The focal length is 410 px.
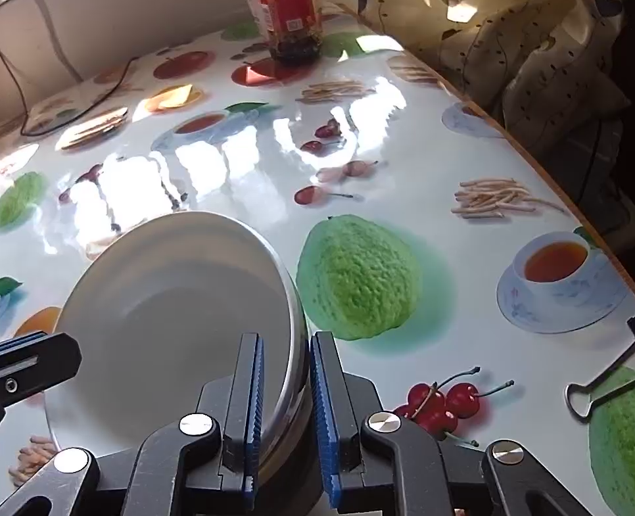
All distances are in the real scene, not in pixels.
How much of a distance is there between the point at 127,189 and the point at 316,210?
17.5 cm

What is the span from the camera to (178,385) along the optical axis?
15.2cm

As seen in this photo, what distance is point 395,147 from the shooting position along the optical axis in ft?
1.01

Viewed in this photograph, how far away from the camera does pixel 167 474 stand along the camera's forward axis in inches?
2.43

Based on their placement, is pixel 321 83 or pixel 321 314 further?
pixel 321 83

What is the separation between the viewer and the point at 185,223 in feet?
0.49

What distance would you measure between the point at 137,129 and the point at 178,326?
323 mm

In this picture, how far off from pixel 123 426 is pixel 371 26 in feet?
1.83

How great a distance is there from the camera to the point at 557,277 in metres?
0.21

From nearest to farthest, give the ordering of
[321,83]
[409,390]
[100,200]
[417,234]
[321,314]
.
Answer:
[409,390] < [321,314] < [417,234] < [100,200] < [321,83]

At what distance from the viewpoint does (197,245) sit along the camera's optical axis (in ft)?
0.49

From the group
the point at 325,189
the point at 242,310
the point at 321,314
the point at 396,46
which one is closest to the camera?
the point at 242,310

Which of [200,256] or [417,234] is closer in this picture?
[200,256]

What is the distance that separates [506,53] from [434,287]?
1.423 feet

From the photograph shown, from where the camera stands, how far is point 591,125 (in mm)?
556

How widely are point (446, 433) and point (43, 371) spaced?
0.17 m

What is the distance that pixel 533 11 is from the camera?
1.434ft

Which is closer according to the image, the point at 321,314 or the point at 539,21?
the point at 321,314

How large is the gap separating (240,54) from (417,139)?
1.002 ft

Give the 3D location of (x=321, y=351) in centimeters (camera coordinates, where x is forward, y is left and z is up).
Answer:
(10.9, -0.1, -2.6)

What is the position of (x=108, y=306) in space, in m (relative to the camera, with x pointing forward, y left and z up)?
(0.154, 0.088, -0.022)

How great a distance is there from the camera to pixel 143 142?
0.37 meters

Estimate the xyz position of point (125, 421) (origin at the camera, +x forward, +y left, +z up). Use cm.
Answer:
(13.9, 7.5, -6.7)
